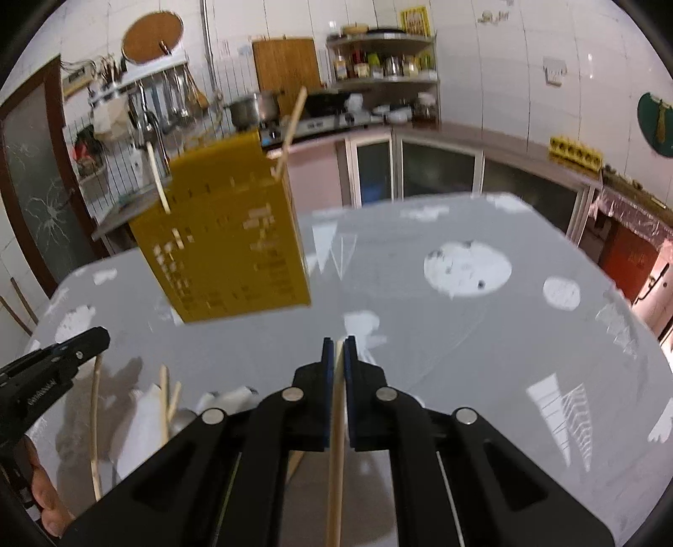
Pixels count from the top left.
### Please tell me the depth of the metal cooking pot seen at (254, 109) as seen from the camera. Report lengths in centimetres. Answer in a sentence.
The picture puts the metal cooking pot seen at (254, 109) at a depth of 98.8cm.

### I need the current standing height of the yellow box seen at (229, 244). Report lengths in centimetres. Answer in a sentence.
As it sits, the yellow box seen at (229, 244) is 15.3cm tall.

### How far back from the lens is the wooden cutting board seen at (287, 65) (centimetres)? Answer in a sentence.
In camera coordinates, the wooden cutting board seen at (287, 65) has a depth of 122.5cm.

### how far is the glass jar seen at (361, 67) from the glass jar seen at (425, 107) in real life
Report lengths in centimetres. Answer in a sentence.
Measured in 3D, the distance from the glass jar seen at (425, 107) to the glass jar seen at (361, 67) is 52.2cm.

